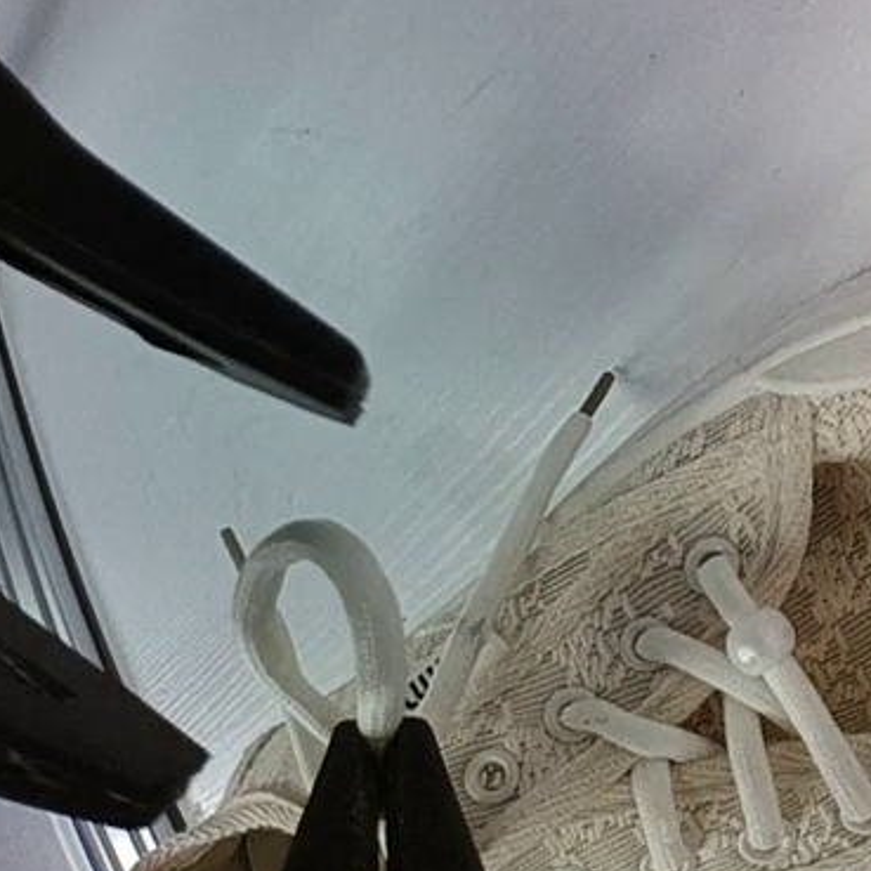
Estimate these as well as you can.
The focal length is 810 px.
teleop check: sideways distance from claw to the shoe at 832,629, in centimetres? right by 6.9
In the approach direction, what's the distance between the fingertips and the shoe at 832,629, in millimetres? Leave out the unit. 17
